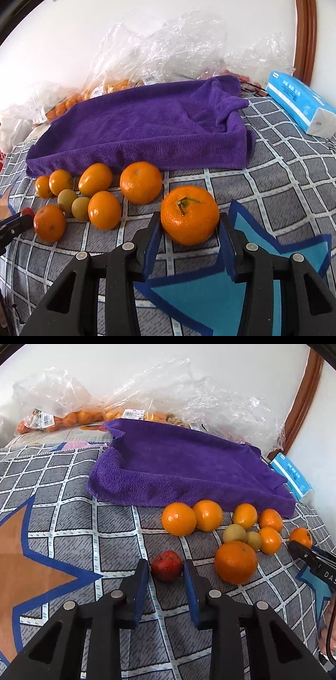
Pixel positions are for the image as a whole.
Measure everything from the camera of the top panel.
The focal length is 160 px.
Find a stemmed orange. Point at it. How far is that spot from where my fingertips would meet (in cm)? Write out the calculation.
Where the fingertips would meet: pixel (191, 219), depth ≈ 12.9 cm
Stemmed orange: pixel (189, 215), depth ≈ 9.2 cm
Ahead = object depth - fingertip depth = 9.2 - 12.9 = -3.7 cm
Right of the fingertips ≈ -0.1 cm
Down from the fingertips ≈ -1.3 cm
Straight-line distance = √(ahead² + right² + down²) = √((-3.7)² + (-0.1)² + (-1.3)²) = 3.9 cm
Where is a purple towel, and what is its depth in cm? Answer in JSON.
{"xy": [145, 129], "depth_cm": 21.8}
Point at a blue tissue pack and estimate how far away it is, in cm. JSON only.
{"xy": [303, 103], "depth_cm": 18.9}
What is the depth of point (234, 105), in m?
0.184
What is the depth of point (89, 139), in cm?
22.3
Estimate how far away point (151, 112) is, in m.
0.256
